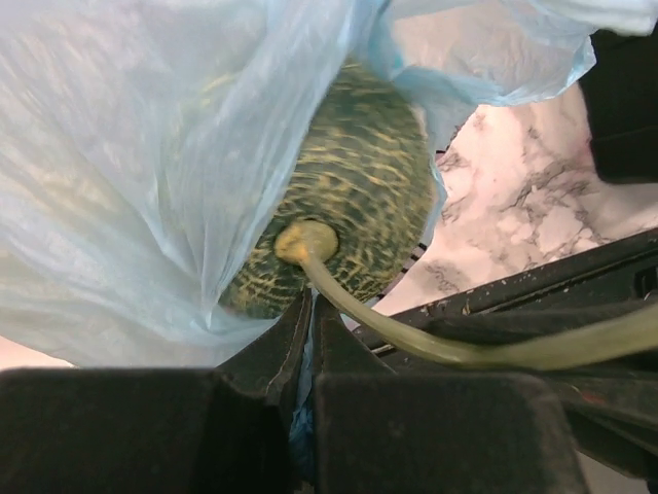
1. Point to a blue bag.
123,155
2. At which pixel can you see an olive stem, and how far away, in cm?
305,242, 13.7 cm
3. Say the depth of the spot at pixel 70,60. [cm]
21.4
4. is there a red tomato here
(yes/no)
No
